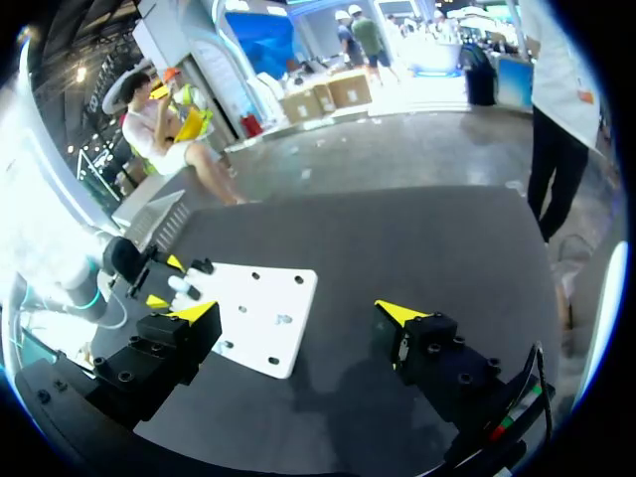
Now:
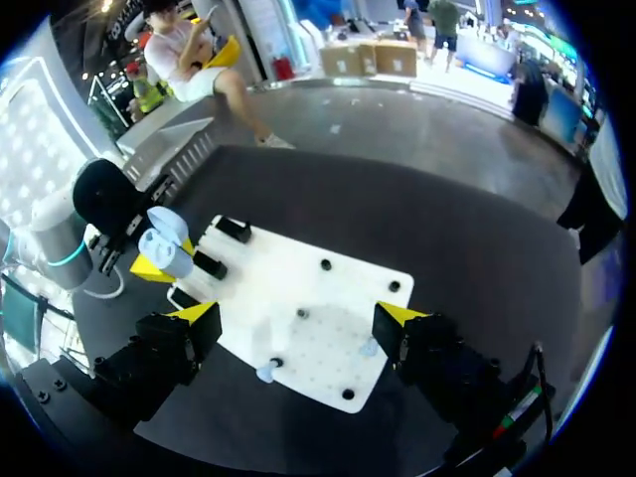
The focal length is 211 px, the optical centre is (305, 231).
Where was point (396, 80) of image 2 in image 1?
[354, 111]
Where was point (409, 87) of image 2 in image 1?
[368, 114]
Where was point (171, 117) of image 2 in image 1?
[156, 191]
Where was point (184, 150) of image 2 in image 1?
[167, 218]
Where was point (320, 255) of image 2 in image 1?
[254, 271]
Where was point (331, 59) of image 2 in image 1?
[291, 106]
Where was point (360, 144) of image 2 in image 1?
[329, 182]
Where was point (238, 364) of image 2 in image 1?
[209, 355]
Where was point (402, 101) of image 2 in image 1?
[363, 130]
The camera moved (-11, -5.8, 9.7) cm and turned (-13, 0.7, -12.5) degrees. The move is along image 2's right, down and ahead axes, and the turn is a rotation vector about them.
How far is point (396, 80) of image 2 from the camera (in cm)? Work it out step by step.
In image 1: (354, 111)
Lens distortion: too large to triangulate
Estimated depth ≈ 187.8 cm
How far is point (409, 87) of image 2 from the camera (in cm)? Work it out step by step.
In image 1: (368, 114)
Lens distortion: too large to triangulate
Estimated depth ≈ 185.1 cm
